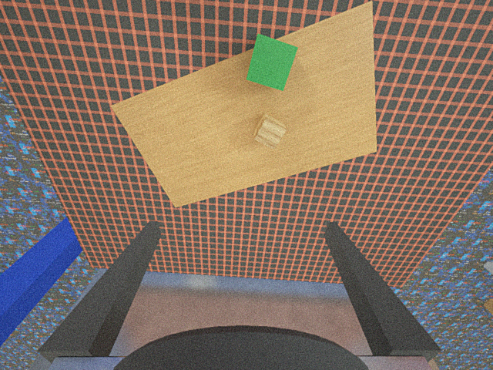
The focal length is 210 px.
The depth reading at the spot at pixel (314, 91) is 37.2 cm.
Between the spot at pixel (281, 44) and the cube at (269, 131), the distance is 12.6 cm.
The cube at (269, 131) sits 36.8 cm from the camera.
